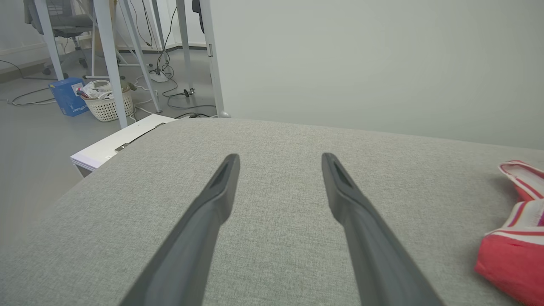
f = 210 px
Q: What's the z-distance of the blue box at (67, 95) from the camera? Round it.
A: 116 centimeters
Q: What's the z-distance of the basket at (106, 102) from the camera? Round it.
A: 110 centimeters
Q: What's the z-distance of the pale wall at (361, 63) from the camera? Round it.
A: 51 centimeters
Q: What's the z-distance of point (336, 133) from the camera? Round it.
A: 37 centimeters
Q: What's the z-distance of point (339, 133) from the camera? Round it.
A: 37 centimeters
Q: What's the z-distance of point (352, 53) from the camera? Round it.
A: 50 centimeters
